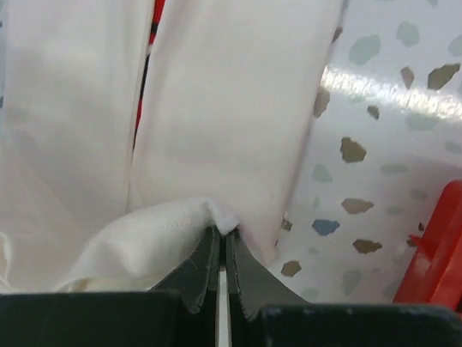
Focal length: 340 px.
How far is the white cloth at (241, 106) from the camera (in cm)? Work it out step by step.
Actual span ≈ 12.2 cm
Endpoints: (147, 81), (308, 125)
Span in the image = sqrt((308 - 147)^2 + (125 - 81)^2) = 167 px
Depth = focal length * actual span / span in the image = 340 * 12.2 / 167 = 24.8 cm
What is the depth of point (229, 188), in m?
0.26
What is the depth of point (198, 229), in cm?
14.5
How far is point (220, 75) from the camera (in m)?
0.24
